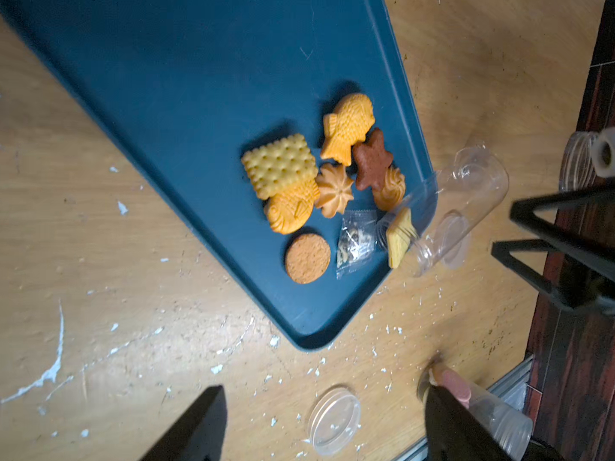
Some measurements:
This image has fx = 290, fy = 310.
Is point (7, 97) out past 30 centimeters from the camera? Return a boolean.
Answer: false
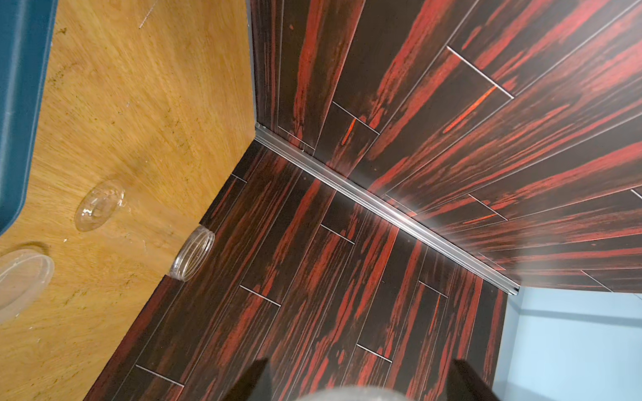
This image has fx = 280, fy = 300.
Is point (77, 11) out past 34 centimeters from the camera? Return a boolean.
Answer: false
